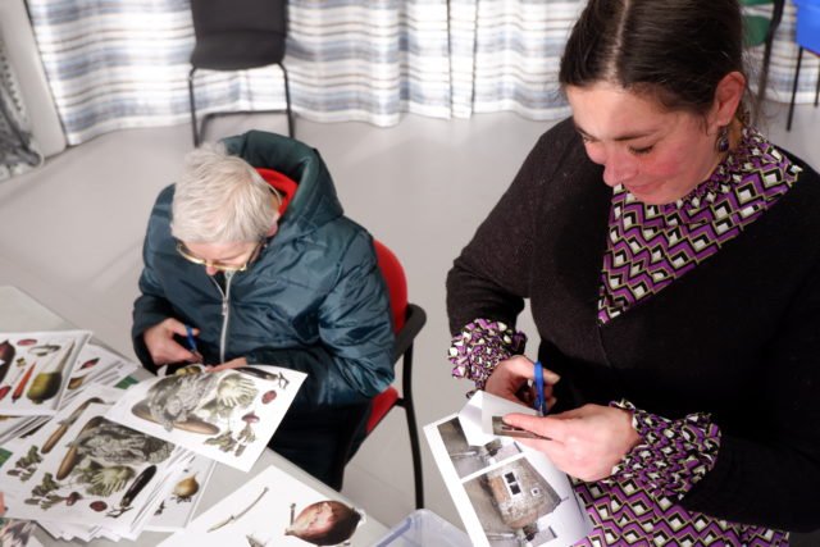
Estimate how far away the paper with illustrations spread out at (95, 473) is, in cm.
158.9
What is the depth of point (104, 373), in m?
1.844
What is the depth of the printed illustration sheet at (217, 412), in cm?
169.7
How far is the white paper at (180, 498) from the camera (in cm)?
154.5
